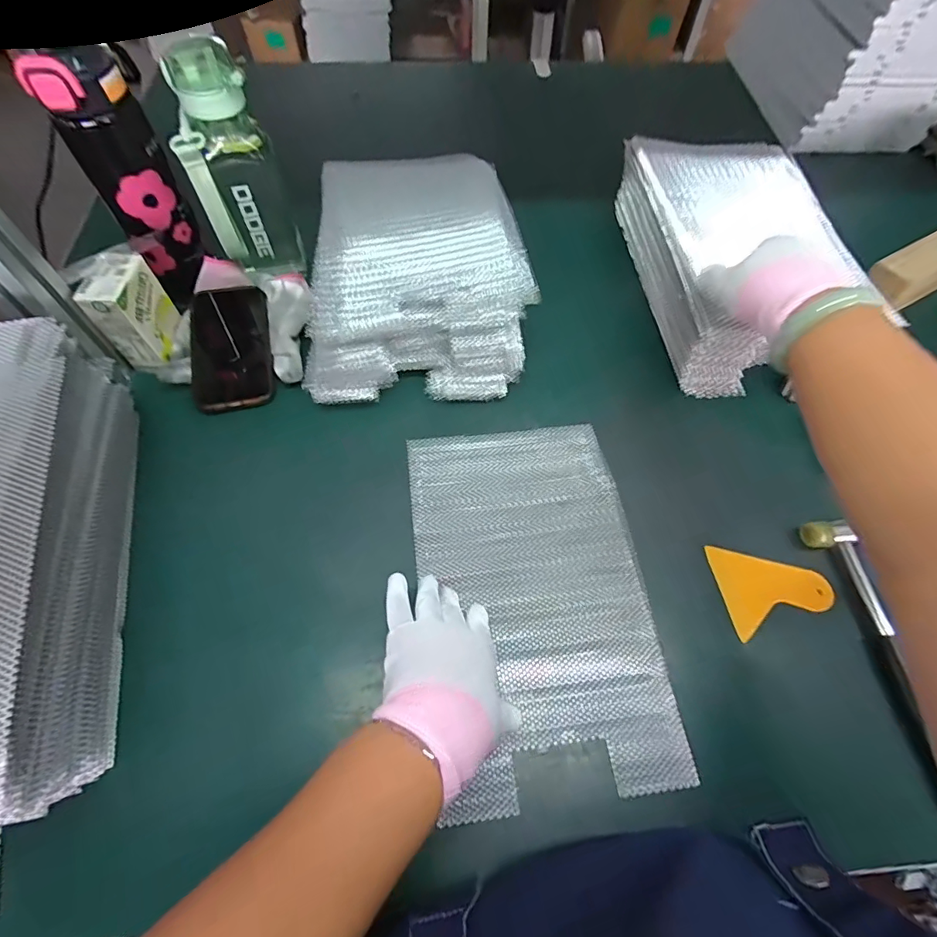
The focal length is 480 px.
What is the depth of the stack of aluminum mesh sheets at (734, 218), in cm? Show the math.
Edges: (628, 139), (768, 361)
True size ≈ 31.4 cm
Size in the image = √((768 - 628)² + (361 - 139)²) = 262 px
Distance from the camera = focal length × true size / size in the image = 480 × 31.4 / 262 = 57.5 cm
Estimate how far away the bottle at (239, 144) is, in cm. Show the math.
Edges: (182, 40), (266, 273)
True size ≈ 26.0 cm
Size in the image = √((266 - 182)² + (273 - 40)²) = 248 px
Distance from the camera = focal length × true size / size in the image = 480 × 26.0 / 248 = 50.3 cm
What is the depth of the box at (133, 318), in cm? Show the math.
Edges: (94, 265), (170, 355)
True size ≈ 12.3 cm
Size in the image = √((170 - 94)² + (355 - 265)²) = 118 px
Distance from the camera = focal length × true size / size in the image = 480 × 12.3 / 118 = 50.0 cm
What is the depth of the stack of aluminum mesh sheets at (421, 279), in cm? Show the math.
Edges: (433, 156), (433, 400)
True size ≈ 27.3 cm
Size in the image = 400 - 156 = 244 px
Distance from the camera = focal length × true size / size in the image = 480 × 27.3 / 244 = 53.7 cm
